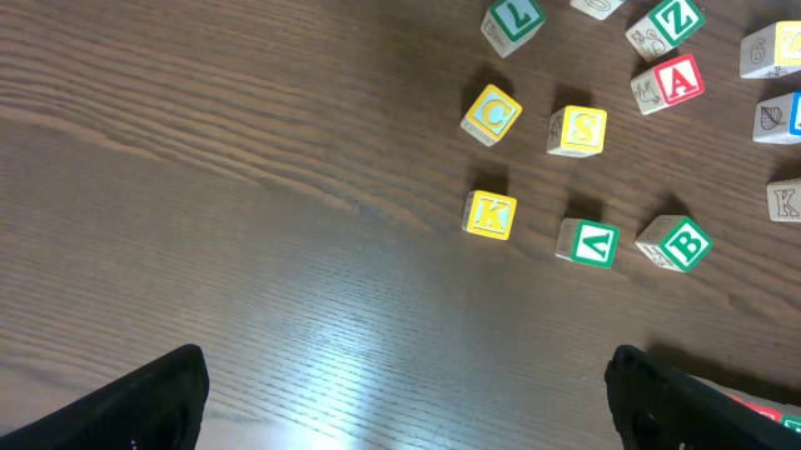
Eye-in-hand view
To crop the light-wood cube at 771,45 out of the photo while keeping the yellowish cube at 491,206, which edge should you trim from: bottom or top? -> top
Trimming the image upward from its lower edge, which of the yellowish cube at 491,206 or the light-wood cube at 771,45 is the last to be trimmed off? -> the light-wood cube
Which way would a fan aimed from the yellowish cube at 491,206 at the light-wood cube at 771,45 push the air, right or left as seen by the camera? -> right
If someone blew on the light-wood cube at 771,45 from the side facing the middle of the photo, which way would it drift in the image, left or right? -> right
